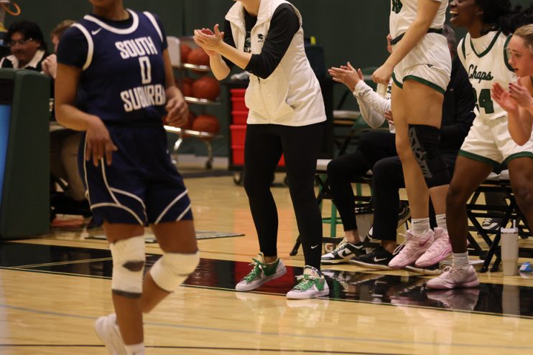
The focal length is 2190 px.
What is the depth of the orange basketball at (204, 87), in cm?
2442.2
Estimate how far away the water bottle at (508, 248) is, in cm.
1225.8
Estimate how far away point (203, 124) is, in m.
24.250
